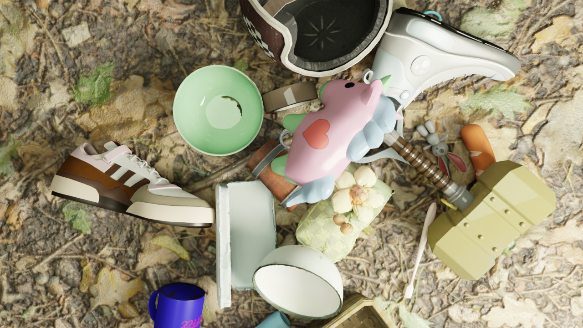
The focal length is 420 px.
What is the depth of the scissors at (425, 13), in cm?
73.7
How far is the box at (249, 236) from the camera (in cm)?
72.3
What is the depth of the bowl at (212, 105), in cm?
72.1
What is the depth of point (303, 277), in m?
0.67
